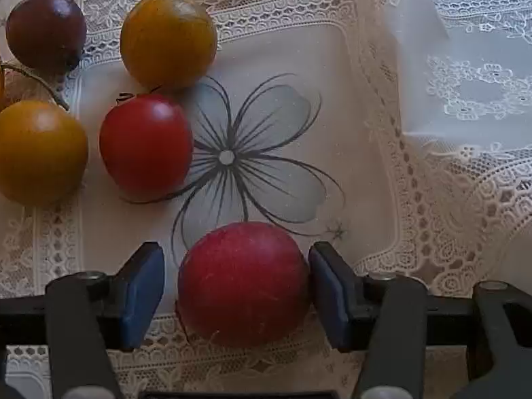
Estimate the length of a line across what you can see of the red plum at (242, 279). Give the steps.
Actual size ≈ 3.8 cm
Edge pixels: (242, 221), (242, 348)
Size in pixels = 348 − 221 = 127 px
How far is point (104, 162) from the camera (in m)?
0.172
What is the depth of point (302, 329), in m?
0.154
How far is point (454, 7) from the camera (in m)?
0.204
